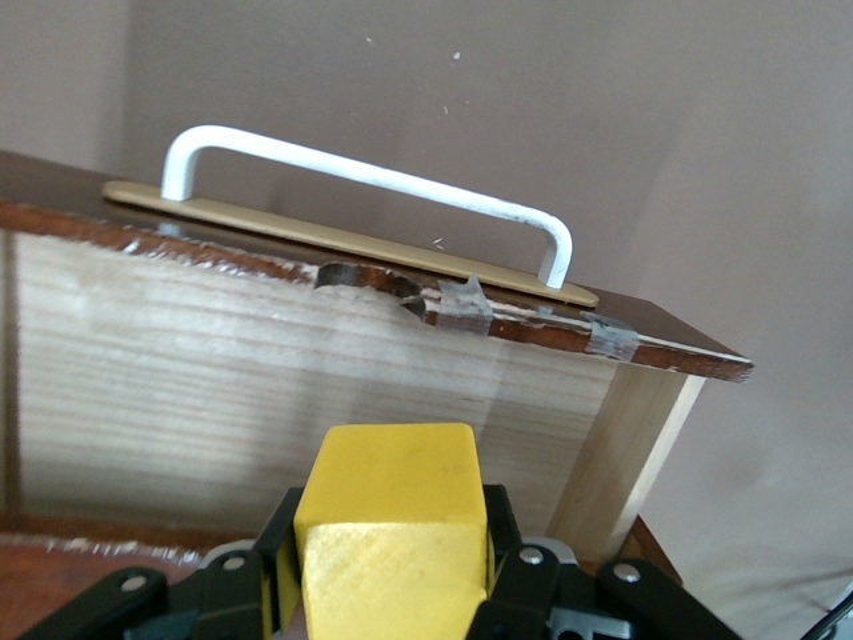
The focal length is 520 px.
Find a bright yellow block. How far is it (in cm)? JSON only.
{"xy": [392, 534], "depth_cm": 11.6}
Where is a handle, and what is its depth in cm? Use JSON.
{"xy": [179, 170], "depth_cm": 18.6}
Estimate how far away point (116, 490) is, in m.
0.27
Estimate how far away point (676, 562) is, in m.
0.56
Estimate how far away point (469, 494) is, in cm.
12.4
